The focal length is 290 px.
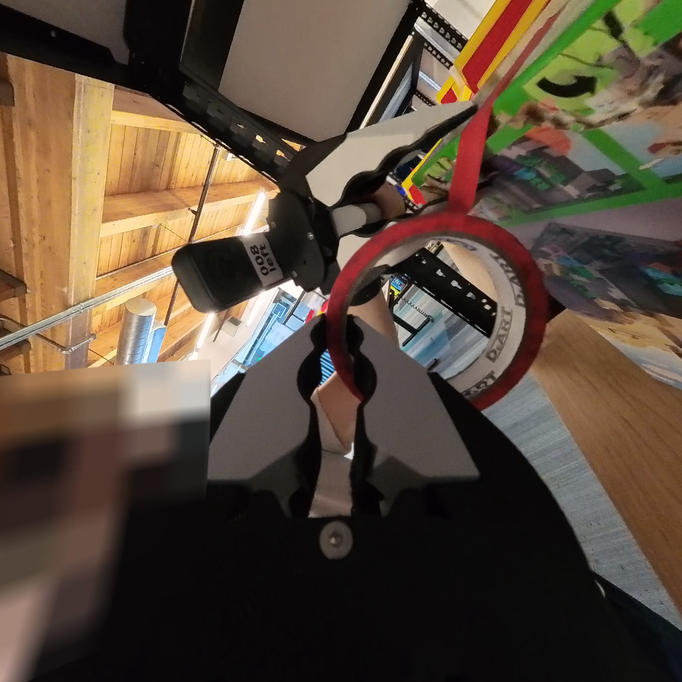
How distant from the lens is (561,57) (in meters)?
0.070

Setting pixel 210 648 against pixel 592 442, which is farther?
pixel 592 442

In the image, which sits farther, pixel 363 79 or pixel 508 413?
pixel 508 413

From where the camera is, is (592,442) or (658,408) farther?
(592,442)

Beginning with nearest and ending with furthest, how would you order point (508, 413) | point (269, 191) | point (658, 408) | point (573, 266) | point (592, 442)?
point (573, 266) → point (658, 408) → point (592, 442) → point (508, 413) → point (269, 191)

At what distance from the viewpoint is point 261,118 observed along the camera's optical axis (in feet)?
2.054

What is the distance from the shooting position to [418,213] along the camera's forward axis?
5.75 inches

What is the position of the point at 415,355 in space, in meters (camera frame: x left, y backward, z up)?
(-0.968, -3.722, -0.182)

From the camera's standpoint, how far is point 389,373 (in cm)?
9.4

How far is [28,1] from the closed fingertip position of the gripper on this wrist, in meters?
0.358

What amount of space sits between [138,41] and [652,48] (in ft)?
1.474

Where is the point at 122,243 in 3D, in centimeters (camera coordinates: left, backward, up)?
(228.5, -299.5, 102.4)

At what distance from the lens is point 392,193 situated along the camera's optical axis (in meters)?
0.227

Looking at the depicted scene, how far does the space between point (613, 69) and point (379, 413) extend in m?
0.096

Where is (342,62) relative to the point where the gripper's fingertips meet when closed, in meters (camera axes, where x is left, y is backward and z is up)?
(-0.006, -0.707, 0.823)

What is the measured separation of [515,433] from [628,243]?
6.579 ft

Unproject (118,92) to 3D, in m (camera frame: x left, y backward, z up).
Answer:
(1.605, -2.067, 1.798)

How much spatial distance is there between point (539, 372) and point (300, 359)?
36.7cm

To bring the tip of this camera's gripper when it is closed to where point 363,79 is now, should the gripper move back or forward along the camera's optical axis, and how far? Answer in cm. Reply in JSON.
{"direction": "forward", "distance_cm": 100.6}

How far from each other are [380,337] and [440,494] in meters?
0.062

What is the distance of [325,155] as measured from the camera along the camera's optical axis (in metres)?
0.169

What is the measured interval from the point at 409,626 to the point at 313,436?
0.041 metres

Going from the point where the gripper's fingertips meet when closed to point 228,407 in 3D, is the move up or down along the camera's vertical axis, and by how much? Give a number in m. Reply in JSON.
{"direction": "down", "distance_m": 0.032}

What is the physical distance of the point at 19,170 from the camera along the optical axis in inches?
62.15

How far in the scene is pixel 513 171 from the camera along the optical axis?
0.119 meters

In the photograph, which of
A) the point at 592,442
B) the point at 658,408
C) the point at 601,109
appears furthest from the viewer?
the point at 592,442

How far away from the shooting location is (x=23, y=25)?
0.732 feet
